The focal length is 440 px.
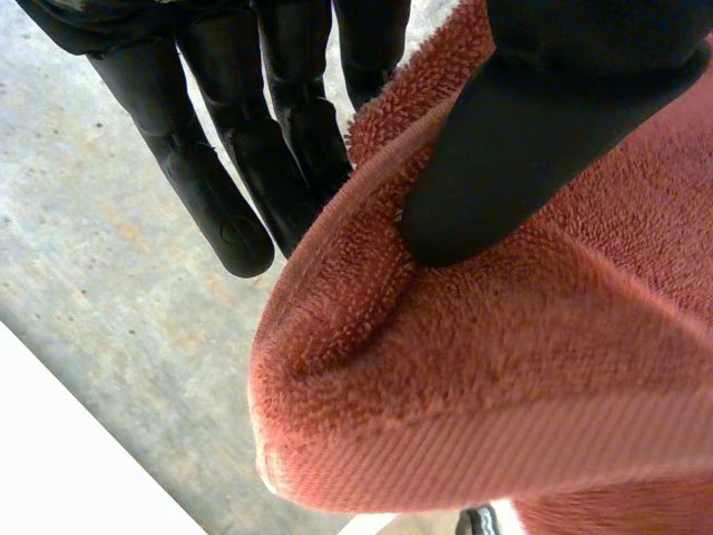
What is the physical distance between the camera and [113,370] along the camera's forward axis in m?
0.677

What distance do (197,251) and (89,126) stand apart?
0.835 feet

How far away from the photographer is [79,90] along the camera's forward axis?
0.675 meters

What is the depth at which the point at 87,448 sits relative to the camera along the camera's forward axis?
2.136 feet

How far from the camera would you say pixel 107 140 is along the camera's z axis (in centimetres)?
68.2

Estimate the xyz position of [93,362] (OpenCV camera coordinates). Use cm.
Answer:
(-41.0, 14.2, 67.3)

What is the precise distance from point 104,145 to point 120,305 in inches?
9.98

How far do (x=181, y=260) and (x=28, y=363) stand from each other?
0.884ft

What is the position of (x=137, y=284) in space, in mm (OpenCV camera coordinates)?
(-346, 21, 685)

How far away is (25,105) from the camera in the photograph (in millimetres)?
663

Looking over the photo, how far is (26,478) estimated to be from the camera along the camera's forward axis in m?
0.598

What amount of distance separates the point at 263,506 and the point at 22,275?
52.1 centimetres

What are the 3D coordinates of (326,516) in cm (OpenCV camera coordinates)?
(-5.1, 40.6, 71.9)

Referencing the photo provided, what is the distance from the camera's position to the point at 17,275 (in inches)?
26.07

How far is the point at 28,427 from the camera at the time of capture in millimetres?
612

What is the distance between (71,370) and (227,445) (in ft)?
0.874

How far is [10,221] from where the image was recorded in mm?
660

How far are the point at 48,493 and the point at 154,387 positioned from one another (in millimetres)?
186
